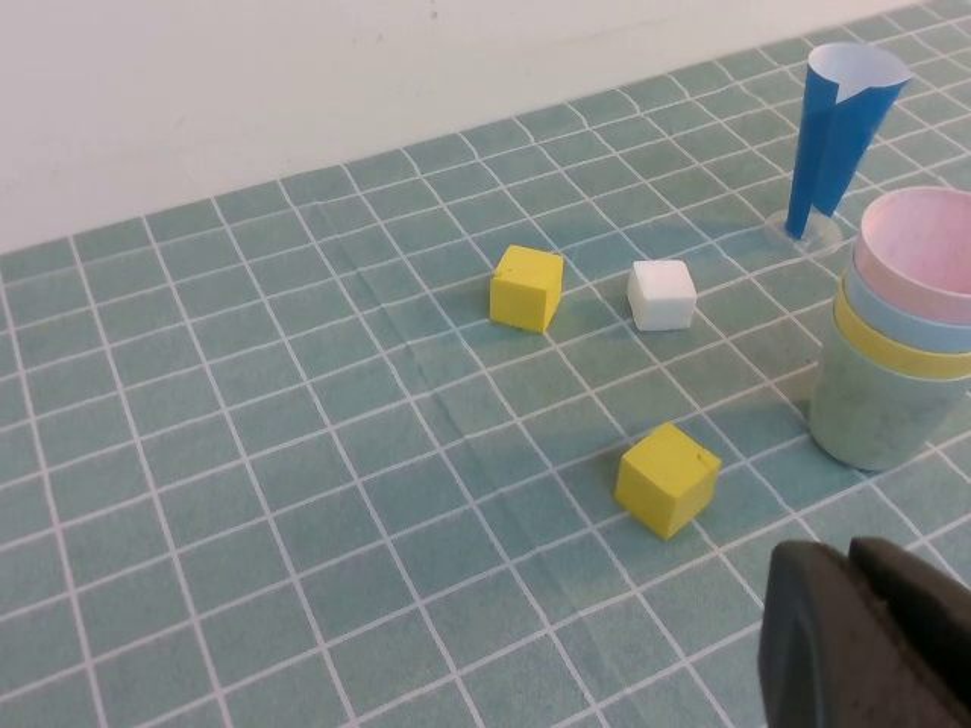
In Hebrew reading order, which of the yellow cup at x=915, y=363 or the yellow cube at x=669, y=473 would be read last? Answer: the yellow cube
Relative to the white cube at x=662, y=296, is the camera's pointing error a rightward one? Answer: no
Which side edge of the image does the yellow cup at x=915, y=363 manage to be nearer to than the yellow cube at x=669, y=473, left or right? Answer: right
